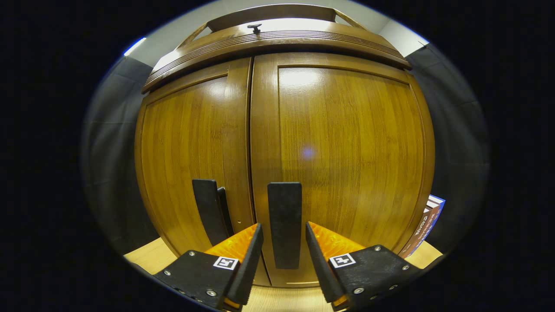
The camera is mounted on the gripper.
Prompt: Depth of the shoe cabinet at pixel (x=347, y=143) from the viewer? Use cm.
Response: The shoe cabinet at pixel (x=347, y=143) sits 14.6 centimeters from the camera.

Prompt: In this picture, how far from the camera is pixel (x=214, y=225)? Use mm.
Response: Measured from the camera, pixel (x=214, y=225) is 136 millimeters away.

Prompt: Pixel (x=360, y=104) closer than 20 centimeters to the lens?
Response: yep

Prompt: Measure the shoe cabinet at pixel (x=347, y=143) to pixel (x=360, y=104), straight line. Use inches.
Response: From the shoe cabinet at pixel (x=347, y=143) to pixel (x=360, y=104) it is 2.4 inches.

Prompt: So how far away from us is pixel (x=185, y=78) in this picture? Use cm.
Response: In this image, the depth of pixel (x=185, y=78) is roughly 16.2 centimeters.

